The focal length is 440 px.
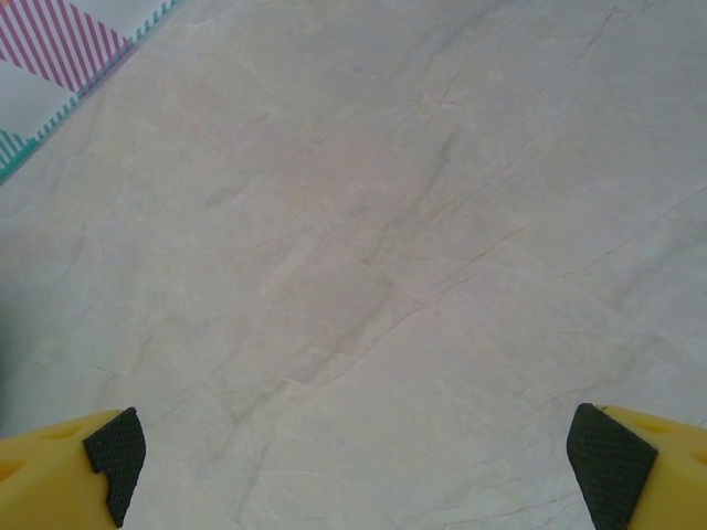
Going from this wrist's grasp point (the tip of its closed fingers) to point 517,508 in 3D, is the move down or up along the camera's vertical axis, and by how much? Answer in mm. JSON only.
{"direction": "down", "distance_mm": 91}

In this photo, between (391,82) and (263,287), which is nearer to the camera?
(391,82)

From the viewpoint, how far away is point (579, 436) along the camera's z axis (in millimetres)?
89

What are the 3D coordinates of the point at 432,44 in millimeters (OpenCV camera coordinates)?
(53, -139, 270)

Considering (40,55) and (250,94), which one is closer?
(250,94)

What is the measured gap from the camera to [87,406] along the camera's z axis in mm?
386

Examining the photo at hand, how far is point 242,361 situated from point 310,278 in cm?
8.2

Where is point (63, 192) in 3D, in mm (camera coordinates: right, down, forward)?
(-286, -74, 432)

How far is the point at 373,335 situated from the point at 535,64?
18.2 centimetres

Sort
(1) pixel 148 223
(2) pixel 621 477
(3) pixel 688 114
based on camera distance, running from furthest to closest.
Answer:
1. (1) pixel 148 223
2. (3) pixel 688 114
3. (2) pixel 621 477

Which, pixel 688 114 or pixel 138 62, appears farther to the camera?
pixel 138 62

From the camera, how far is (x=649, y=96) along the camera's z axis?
215 mm

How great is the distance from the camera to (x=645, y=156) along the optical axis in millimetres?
214

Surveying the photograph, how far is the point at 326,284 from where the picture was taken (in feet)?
0.944

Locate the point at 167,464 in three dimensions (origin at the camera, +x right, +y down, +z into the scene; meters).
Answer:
(-0.142, 0.155, 0.337)

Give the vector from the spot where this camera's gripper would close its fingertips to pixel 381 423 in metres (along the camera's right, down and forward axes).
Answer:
(0.019, 0.060, 0.169)

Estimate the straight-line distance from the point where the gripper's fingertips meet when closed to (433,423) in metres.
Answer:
0.171

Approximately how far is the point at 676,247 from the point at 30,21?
1.665ft

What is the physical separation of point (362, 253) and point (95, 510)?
214 mm

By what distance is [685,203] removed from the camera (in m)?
0.205

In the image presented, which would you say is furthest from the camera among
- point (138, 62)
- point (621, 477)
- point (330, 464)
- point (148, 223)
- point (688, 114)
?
point (138, 62)

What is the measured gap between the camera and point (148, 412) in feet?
1.151

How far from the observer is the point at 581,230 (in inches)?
8.80

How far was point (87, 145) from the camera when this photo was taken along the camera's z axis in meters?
0.421

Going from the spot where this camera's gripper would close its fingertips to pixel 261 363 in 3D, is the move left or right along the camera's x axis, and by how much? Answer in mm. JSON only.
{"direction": "left", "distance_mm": 63}

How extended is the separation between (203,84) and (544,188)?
279 mm

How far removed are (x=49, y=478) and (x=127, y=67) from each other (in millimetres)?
433
